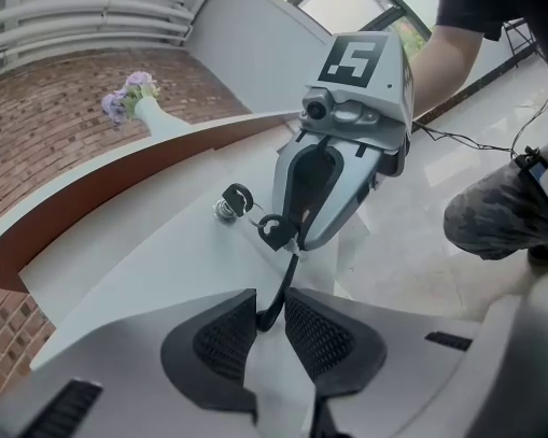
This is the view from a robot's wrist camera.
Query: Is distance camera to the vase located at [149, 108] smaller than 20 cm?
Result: No
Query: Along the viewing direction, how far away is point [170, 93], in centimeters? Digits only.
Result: 96.9
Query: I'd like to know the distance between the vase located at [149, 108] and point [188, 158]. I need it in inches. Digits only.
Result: 8.3
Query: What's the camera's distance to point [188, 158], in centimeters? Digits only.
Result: 24.3
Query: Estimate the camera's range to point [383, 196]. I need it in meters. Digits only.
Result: 0.957
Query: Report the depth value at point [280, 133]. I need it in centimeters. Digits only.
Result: 57.9
